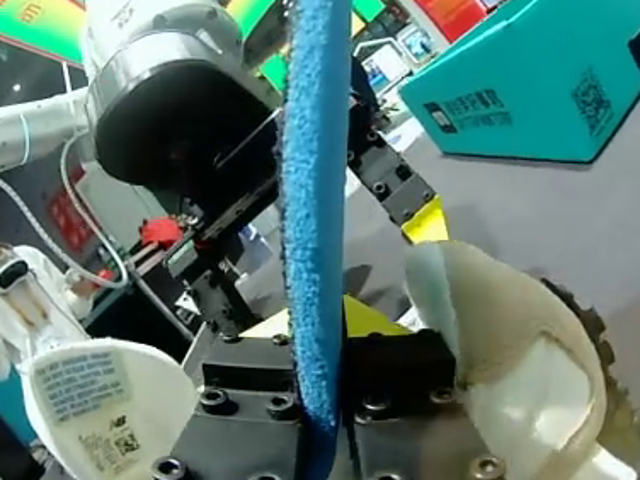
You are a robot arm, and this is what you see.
Given the point at <48, 4> and the point at <222, 446>, the farther one from the lens is the point at <48, 4>.
The range from the camera to the point at <448, 60> is 13 inches.
Measured point to point, the point at <222, 84> and the point at <48, 4> are 254 inches apart.
How much farther the point at <501, 138> is than the point at <222, 84> from the camera: 9 inches.
